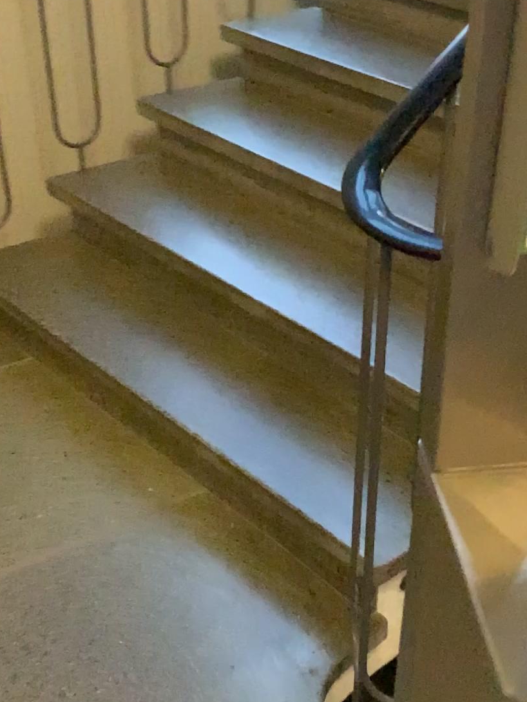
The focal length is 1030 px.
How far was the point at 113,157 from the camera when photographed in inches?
133

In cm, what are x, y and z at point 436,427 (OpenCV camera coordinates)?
(16, 7, 96)

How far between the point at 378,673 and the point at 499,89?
124 cm

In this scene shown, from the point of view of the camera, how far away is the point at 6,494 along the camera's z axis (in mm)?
2217

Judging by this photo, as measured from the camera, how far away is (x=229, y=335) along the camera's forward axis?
2522 mm

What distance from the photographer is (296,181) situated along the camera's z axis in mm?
2658

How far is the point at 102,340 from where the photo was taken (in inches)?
103

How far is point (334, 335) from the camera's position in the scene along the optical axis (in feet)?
7.20

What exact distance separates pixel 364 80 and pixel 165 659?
1.65 metres

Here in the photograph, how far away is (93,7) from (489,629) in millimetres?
2762

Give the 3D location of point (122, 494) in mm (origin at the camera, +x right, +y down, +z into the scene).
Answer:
(-305, 311, 2217)

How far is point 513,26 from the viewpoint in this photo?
724 mm

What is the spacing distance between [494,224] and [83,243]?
2.26 m

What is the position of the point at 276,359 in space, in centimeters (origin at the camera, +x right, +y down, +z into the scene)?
(3, 2, 241)

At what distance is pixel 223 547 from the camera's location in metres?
2.07

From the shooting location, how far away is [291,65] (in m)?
3.00
